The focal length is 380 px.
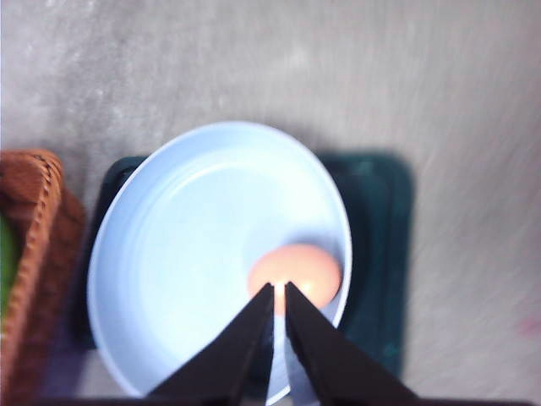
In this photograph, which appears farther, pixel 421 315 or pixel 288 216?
pixel 288 216

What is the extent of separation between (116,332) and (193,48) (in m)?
0.26

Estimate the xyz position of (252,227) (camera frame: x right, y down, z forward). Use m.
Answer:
(-0.019, 0.019, 0.286)

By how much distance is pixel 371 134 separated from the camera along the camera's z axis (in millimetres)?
274

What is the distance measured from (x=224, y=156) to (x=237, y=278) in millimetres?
94

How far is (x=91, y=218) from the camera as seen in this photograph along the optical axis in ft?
1.16

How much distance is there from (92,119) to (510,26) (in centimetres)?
37.2

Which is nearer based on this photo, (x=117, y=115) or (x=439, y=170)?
(x=439, y=170)

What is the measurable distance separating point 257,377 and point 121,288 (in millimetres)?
258

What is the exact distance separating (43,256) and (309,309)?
10.40 inches

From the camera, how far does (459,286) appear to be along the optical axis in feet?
0.75

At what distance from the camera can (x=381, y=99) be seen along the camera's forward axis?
27.7 cm

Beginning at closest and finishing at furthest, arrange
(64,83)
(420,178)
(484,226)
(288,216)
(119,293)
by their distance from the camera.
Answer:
(484,226) → (420,178) → (288,216) → (119,293) → (64,83)

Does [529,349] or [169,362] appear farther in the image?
[169,362]

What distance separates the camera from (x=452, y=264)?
0.23m

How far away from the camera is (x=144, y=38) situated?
392mm

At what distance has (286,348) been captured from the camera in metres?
0.10

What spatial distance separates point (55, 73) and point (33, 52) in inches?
2.46

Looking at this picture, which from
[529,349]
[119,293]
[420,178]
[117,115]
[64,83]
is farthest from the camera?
[64,83]

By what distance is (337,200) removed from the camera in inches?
9.14

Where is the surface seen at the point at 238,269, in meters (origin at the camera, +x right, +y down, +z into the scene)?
(-0.029, 0.050, 0.283)

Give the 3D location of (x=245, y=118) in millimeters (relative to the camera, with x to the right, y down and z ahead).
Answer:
(-27, -70, 320)

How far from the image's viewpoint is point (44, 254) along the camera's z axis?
290 millimetres
